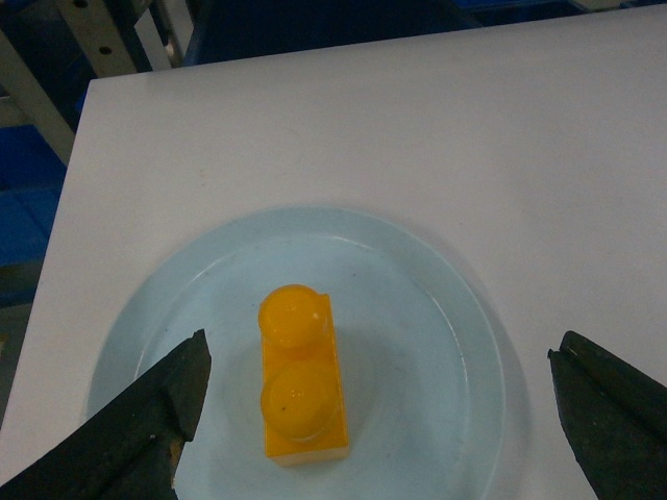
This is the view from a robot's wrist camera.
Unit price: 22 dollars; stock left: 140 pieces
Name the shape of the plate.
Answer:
round
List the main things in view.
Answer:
block, plate, table, gripper fingers
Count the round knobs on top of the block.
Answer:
two
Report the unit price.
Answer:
22 dollars
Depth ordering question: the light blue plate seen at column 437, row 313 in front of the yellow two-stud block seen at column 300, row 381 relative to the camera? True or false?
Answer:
False
